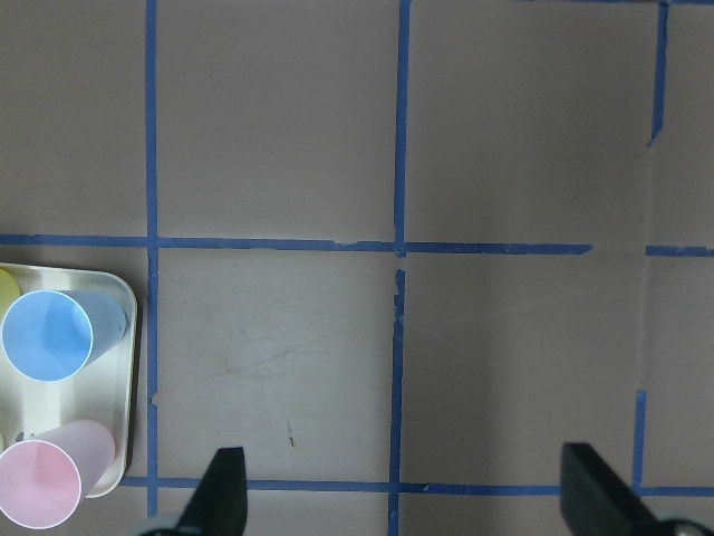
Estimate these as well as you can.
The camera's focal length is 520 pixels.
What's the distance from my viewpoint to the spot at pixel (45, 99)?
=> 494 millimeters.
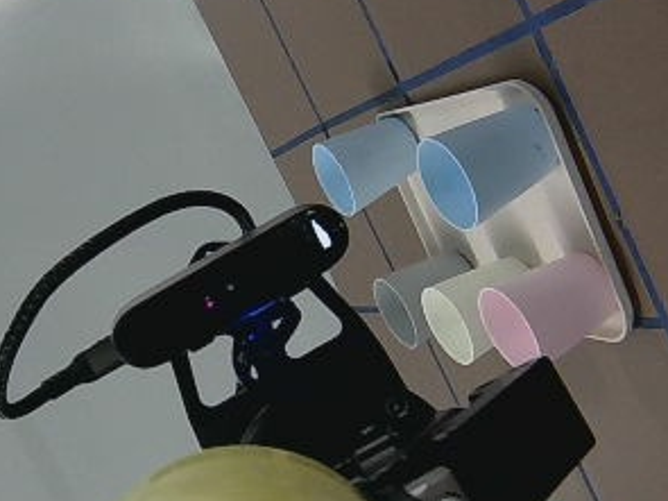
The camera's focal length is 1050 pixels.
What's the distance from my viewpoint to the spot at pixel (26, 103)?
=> 2233 millimeters.
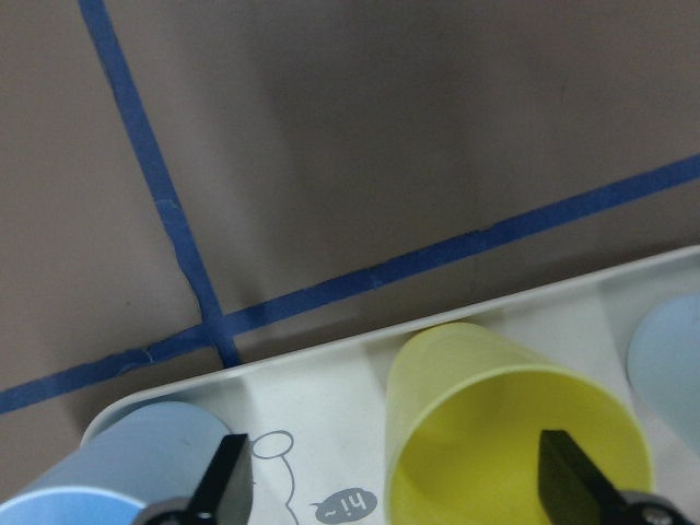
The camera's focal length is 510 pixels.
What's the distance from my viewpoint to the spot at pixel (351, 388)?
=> 220 millimeters.
